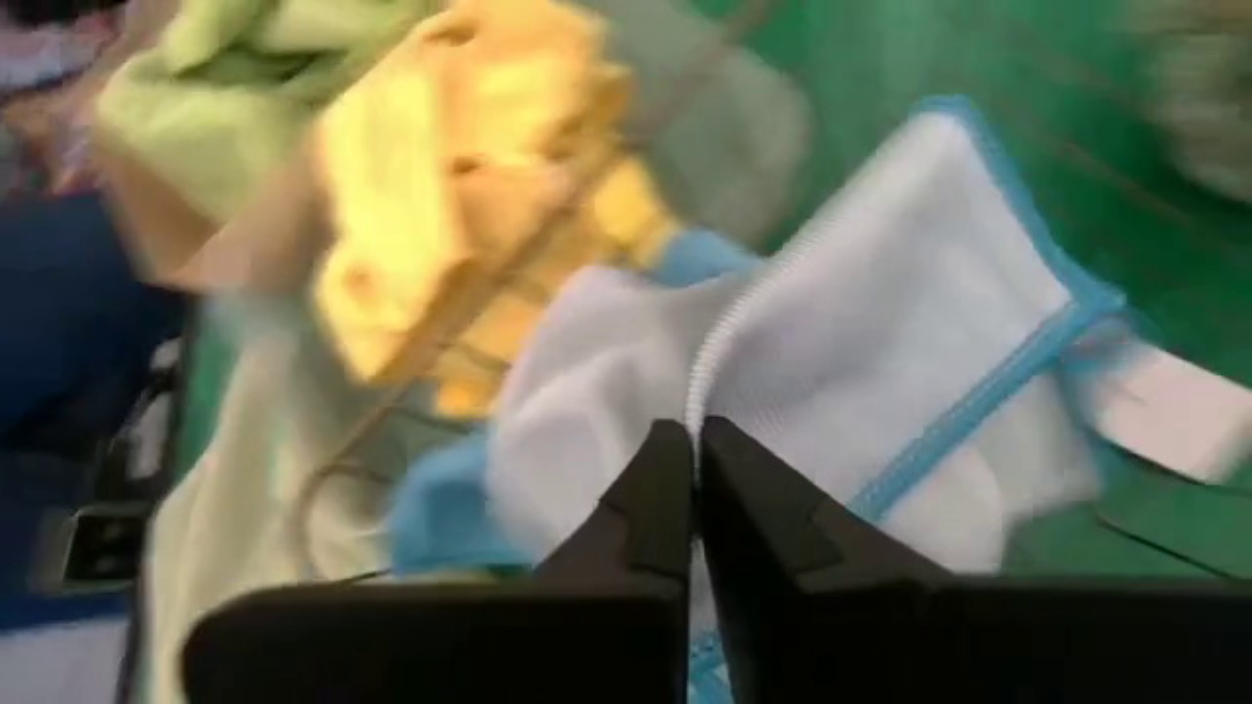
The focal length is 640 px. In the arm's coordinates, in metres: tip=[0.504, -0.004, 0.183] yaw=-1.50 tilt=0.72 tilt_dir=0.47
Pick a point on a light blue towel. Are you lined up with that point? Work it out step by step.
Light blue towel: at (445, 528)
Spot straight below the gripper: (784, 510)
Gap right in the picture ≈ -0.108 m
Gap up in the picture ≈ -0.009 m
Picture right, in the arm's axes = (cos(yaw), sin(yaw)) = (cos(-1.50), sin(-1.50)) = (0.071, -0.997)
Picture up, in the arm's axes = (-sin(yaw), cos(yaw)) = (0.997, 0.071)
Move = gap right × picture right + gap up × picture up = -0.108 × (0.071, -0.997) + (-0.009) × (0.997, 0.071) = (-0.017, 0.107) m
Target = tip + move = (0.504, -0.004) + (-0.017, 0.107) = (0.487, 0.103) m
Distance to move = √((-0.017)² + 0.107²) = 0.108 m
Lined up (within 0.02 m)? 0.108 ≥ 0.02, so no
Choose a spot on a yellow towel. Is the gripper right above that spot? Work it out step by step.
Yellow towel: at (462, 137)
Spot straight below the gripper: (784, 510)
Gap right in the picture ≈ -0.099 m
Gap up in the picture ≈ 0.132 m
Picture right, in the arm's axes = (cos(yaw), sin(yaw)) = (cos(-1.50), sin(-1.50)) = (0.071, -0.997)
Picture up, in the arm's axes = (-sin(yaw), cos(yaw)) = (0.997, 0.071)
Move = gap right × picture right + gap up × picture up = -0.099 × (0.071, -0.997) + 0.132 × (0.997, 0.071) = (0.125, 0.108) m
Target = tip + move = (0.504, -0.004) + (0.125, 0.108) = (0.629, 0.104) m
Distance to move = √(0.125² + 0.108²) = 0.165 m
Lined up (within 0.02 m)? 0.165 ≥ 0.02, so no
